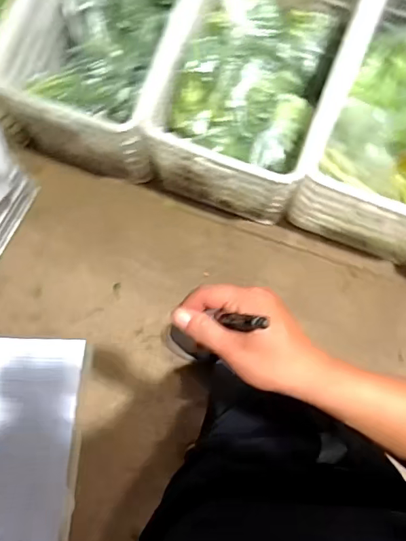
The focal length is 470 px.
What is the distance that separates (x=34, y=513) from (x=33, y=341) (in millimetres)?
211

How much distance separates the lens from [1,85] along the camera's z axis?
1.212 m

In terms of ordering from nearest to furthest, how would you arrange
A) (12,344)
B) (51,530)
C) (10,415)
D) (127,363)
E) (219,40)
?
(51,530)
(10,415)
(12,344)
(219,40)
(127,363)

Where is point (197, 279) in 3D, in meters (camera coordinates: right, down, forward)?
(-0.024, 0.038, 1.395)

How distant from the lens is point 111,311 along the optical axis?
1.390 metres

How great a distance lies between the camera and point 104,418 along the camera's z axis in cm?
127.7

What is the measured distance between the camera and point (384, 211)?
3.997 feet

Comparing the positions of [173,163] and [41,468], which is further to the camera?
[173,163]

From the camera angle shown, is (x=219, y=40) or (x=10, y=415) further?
(x=219, y=40)

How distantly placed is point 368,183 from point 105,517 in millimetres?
1155

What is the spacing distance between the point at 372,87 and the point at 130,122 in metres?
0.627

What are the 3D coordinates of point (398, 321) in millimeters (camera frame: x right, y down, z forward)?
(538, 157, 1363)

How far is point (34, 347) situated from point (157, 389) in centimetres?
81.5

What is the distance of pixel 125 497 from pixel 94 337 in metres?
0.471

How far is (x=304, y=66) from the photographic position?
138.1 centimetres

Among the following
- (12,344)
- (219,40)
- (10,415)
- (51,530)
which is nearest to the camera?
(51,530)

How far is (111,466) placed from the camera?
1263 millimetres

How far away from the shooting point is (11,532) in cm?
45.7

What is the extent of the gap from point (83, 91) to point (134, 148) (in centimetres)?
18.8

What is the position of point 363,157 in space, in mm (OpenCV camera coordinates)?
(395, -268, 1286)

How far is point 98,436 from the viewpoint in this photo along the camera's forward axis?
1265 mm

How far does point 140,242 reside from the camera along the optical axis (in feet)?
4.719
